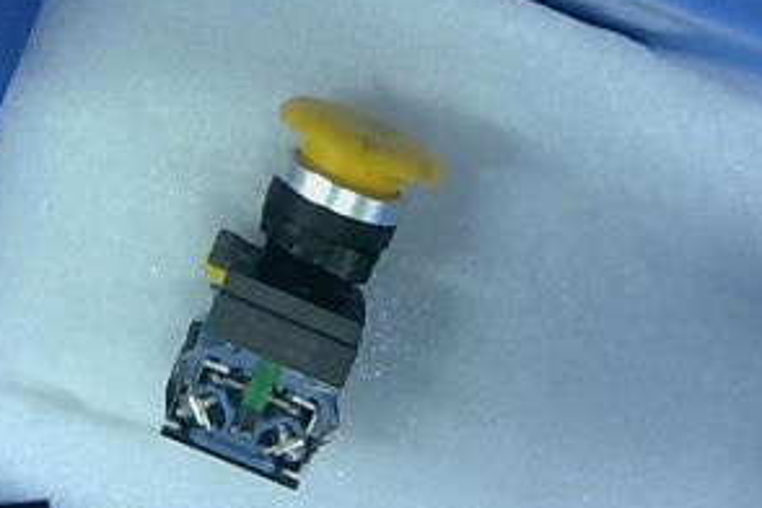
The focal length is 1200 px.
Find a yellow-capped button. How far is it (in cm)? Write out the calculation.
Pixel: (351, 149)
Opposite edges: (281, 113), (420, 182)
Apparent span = sqrt((420 - 281)**2 + (182 - 113)**2) = 155 px
Physical span ~ 3.5 cm
Depth = focal length * physical span / apparent span = 1200 * 3.5 / 155 = 27.1 cm
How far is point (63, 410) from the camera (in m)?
0.286
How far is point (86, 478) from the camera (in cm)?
28.8
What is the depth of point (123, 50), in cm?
27.9
